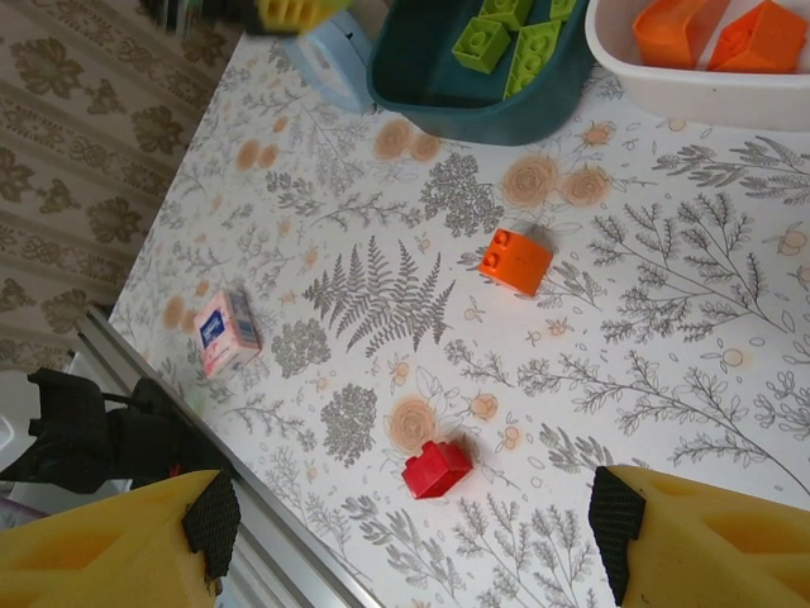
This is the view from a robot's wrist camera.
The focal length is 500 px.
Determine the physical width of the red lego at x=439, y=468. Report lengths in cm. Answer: 2.9 centimetres
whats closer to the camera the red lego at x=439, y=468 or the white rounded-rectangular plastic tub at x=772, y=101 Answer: the white rounded-rectangular plastic tub
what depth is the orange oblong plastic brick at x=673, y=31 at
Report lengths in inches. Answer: 11.4 inches
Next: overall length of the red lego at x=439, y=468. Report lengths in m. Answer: 0.041 metres
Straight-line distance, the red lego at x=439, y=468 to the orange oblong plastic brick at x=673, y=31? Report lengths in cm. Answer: 29.5 centimetres
